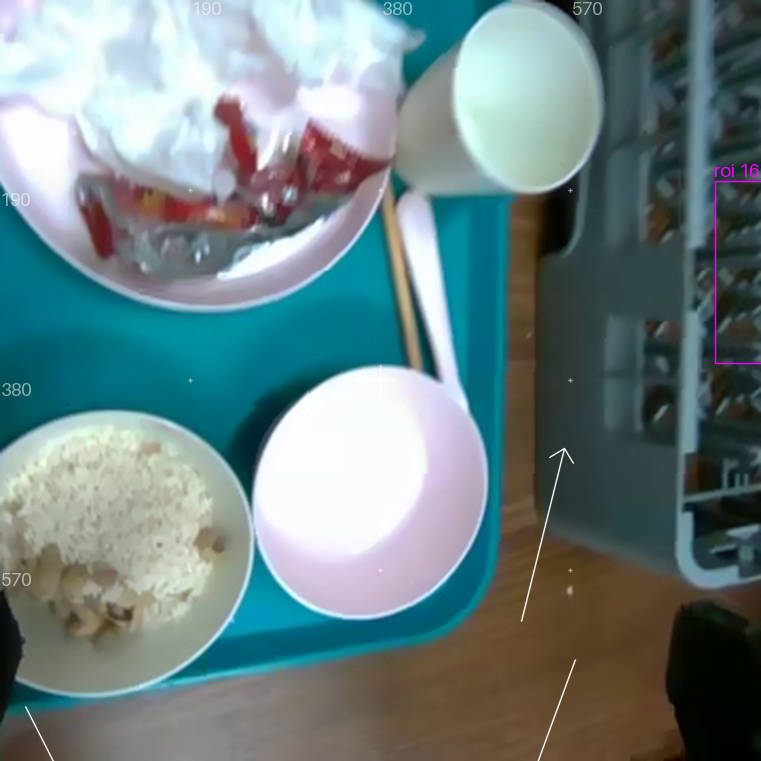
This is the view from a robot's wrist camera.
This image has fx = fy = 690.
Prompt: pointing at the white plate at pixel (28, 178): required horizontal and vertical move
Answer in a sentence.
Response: 13.3 cm left and 2.2 cm up should do it.

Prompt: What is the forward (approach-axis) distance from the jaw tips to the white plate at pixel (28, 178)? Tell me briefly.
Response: About 22.6 cm.

